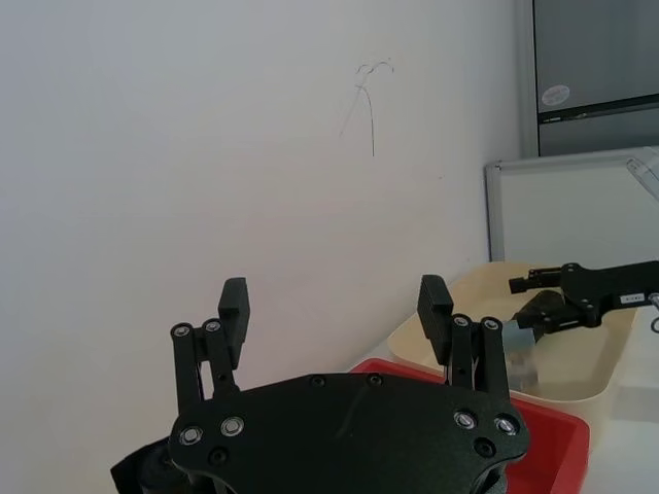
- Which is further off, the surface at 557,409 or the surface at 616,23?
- the surface at 616,23
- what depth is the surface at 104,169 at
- 14 inches
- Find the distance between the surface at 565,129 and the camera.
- 48 inches
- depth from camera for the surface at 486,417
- 4 inches
